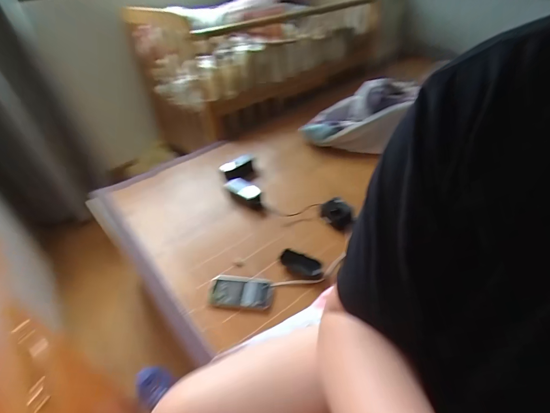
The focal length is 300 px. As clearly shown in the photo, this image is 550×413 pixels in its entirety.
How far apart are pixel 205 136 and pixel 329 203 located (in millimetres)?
902

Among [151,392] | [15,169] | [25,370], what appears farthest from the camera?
[15,169]

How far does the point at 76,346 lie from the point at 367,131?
4.133ft

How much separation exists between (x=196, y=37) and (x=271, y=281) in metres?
1.052

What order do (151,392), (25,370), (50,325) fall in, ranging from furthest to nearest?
(50,325) → (151,392) → (25,370)

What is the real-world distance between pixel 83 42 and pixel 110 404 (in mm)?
1370

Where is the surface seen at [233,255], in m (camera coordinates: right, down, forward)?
(-0.111, 0.133, 0.811)

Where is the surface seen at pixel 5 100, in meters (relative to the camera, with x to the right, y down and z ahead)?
(-1.085, -0.426, 1.206)

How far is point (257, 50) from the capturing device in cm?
137.9

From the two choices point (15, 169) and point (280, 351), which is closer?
point (280, 351)

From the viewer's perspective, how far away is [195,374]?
34.8 cm

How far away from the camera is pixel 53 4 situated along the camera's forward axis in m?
1.151

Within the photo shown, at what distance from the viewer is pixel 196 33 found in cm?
119.6

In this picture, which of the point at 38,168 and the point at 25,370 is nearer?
the point at 25,370

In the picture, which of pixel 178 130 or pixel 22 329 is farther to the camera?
pixel 178 130

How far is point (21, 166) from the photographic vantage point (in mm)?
1371

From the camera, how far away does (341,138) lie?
1128 millimetres

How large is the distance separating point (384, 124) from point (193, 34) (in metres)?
0.808

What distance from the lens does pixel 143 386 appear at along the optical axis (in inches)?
29.91

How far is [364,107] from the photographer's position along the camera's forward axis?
1.151 m

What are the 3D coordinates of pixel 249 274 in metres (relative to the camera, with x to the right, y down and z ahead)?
(-0.066, 0.171, 0.764)

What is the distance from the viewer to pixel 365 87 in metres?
1.174

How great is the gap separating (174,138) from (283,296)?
1.178 metres
